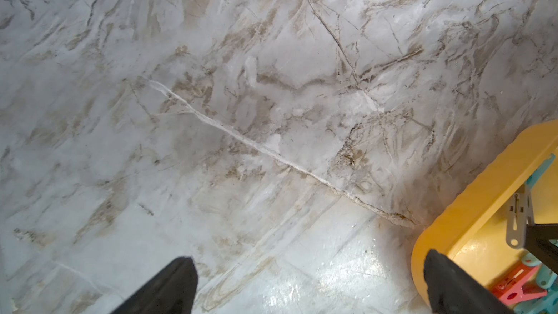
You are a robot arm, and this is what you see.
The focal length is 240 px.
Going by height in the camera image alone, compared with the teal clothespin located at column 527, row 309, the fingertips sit higher.
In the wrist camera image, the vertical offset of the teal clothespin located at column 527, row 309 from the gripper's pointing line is 6.5 inches down.
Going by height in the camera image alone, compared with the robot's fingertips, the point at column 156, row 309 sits lower.
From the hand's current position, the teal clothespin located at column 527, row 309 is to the right.
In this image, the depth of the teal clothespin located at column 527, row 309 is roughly 9.3 inches.
